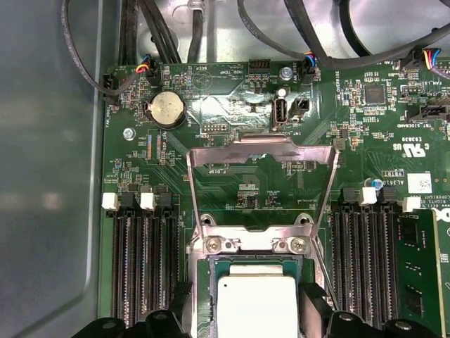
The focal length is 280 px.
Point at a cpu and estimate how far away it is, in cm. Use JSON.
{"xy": [254, 305], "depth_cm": 14.7}
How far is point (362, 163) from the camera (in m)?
0.16
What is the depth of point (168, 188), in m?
0.16
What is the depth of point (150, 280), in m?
0.16
